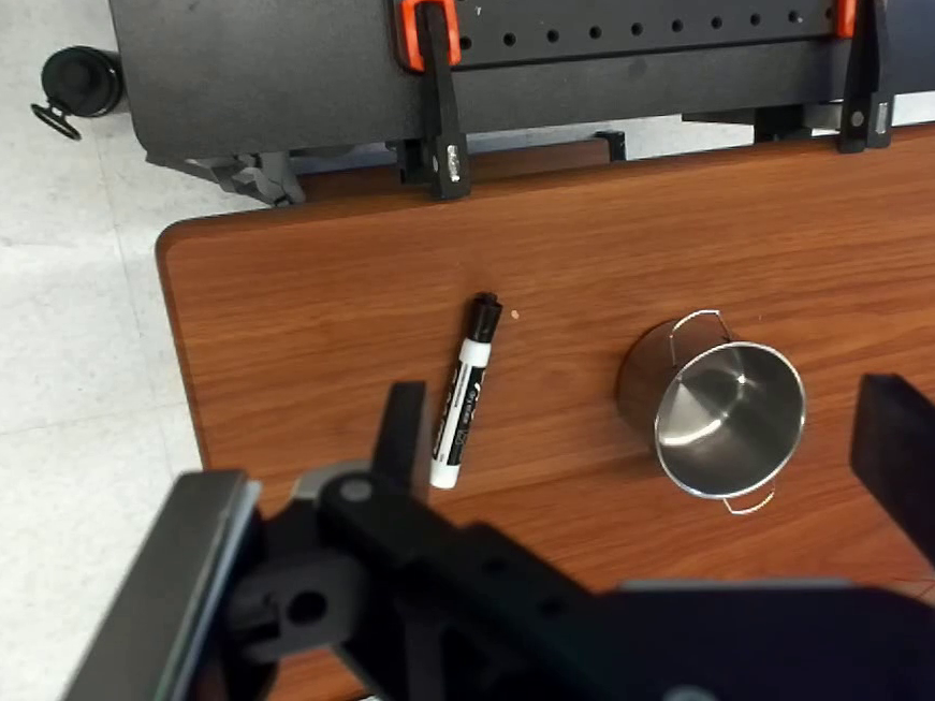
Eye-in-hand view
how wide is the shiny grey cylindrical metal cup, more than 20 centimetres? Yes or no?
No.

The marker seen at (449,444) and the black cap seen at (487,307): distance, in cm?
Around 9.2 centimetres, point to point.

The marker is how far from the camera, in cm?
I'd estimate 48.7 centimetres.

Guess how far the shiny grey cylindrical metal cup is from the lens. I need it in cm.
It's about 52.7 centimetres away.

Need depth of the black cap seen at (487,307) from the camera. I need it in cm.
The camera is 46.2 centimetres from the black cap seen at (487,307).

